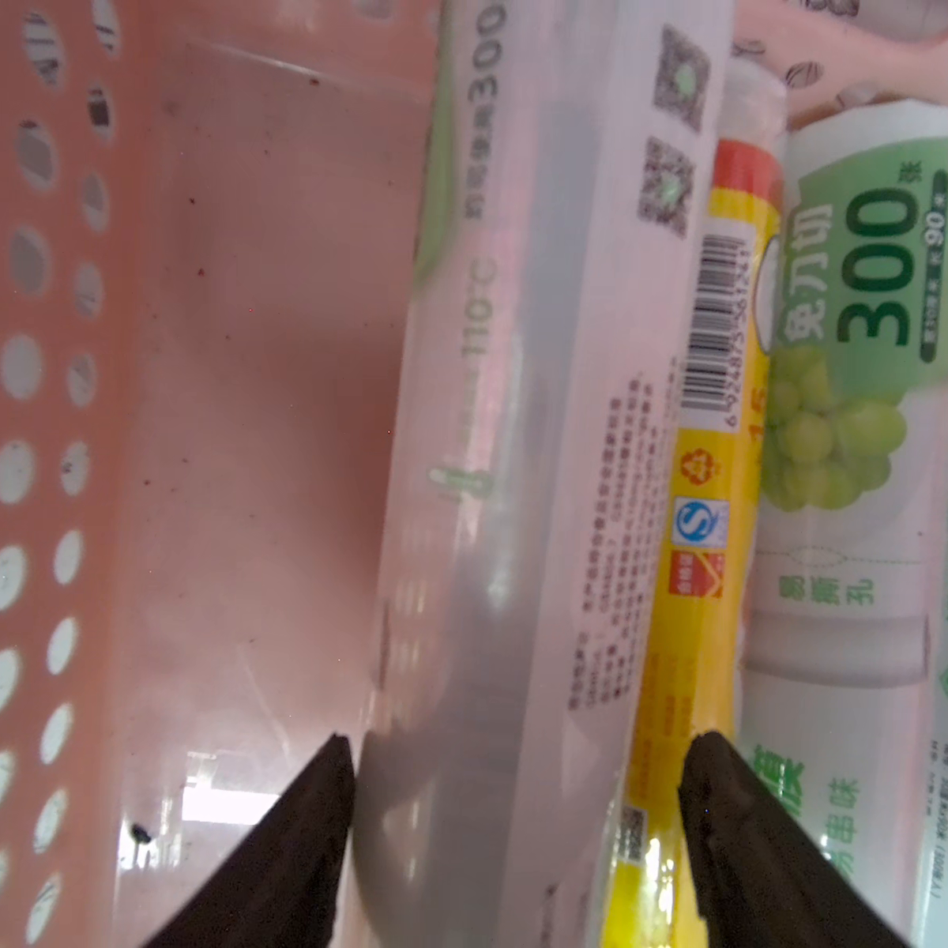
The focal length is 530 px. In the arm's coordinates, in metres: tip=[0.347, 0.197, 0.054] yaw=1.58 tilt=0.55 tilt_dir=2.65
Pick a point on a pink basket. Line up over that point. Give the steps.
Pink basket: at (99, 202)
Where the gripper would land: (529, 769)
Error right in the image ≈ -0.075 m
Error up in the image ≈ 0.094 m
Image right, in the arm's axes = (cos(yaw), sin(yaw)) = (cos(1.58), sin(1.58)) = (-0.009, 1.000)
Image up, in the arm's axes = (-sin(yaw), cos(yaw)) = (-1.000, -0.009)
Move = error right × image right + error up × image up = -0.075 × (-0.009, 1.000) + 0.094 × (-1.000, -0.009) = (-0.093, -0.076) m
New position = tip + move = (0.347, 0.197) + (-0.093, -0.076) = (0.254, 0.121) m
Distance to move = √((-0.093)² + (-0.076)²) = 0.120 m
Lined up before moving (within 0.02 m)? 0.120 ≥ 0.02, so no
